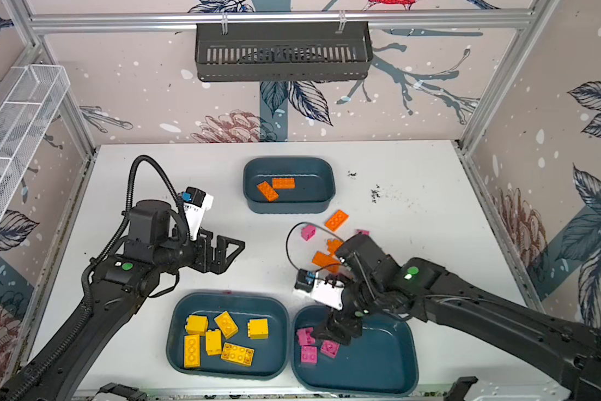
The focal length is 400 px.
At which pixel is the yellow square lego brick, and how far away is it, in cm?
(257, 328), 85.0 cm
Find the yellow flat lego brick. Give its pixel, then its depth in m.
(224, 321), 0.876 m
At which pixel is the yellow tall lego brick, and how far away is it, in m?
(213, 337), 0.842 m
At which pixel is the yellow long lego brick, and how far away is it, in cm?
(192, 343), 85.1 cm
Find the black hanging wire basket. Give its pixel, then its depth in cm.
(245, 52), 110.3 cm
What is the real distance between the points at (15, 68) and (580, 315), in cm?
135.7
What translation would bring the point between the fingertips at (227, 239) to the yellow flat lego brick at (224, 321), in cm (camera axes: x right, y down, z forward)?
-1.3, 19.2, 7.1
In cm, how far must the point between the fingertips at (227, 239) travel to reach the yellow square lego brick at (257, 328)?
21.2
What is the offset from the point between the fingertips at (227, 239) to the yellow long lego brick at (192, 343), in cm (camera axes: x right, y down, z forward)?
-8.0, 22.9, 4.6
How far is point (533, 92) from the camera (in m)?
0.998
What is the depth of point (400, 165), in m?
1.225
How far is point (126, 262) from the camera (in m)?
0.598
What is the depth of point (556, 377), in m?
0.454
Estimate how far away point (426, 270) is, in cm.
59.0
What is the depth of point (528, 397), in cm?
54.1
